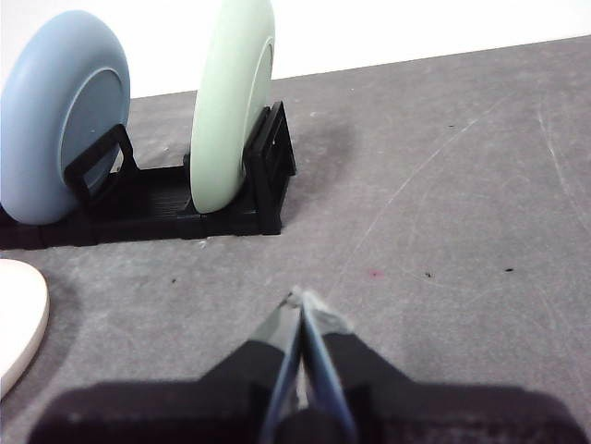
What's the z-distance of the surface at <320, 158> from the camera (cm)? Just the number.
46.5
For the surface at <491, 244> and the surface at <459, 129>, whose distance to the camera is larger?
surface at <459, 129>
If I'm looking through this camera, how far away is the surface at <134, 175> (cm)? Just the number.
46.3
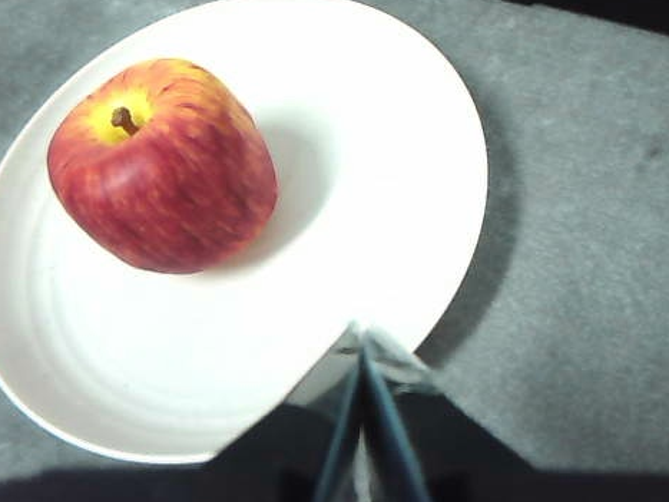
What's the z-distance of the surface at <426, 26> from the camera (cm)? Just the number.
29.4
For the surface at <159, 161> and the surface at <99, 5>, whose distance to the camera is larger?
surface at <99, 5>
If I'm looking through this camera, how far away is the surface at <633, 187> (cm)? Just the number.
23.3
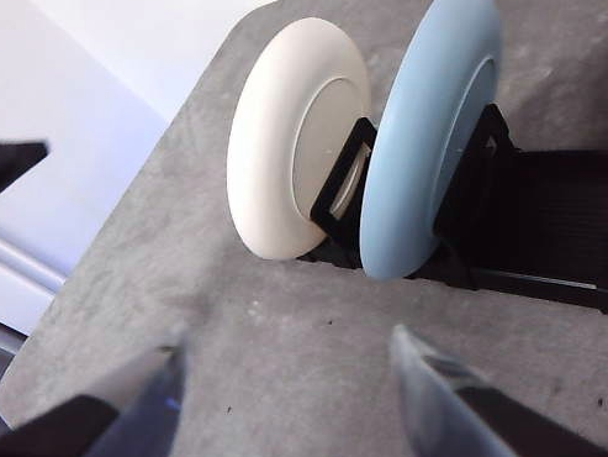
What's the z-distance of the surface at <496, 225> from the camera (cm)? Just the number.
41.6
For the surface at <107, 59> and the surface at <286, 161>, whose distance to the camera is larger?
surface at <107, 59>
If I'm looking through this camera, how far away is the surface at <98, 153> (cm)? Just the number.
149.4
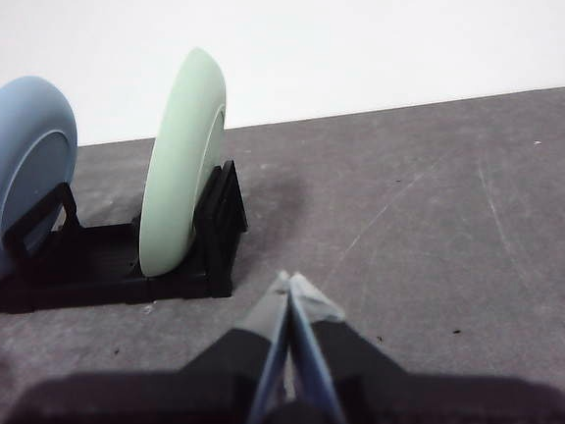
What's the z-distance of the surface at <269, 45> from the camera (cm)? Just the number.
72.1
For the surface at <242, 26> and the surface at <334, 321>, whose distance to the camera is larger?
surface at <242, 26>
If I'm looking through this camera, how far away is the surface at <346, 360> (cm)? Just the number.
8.4
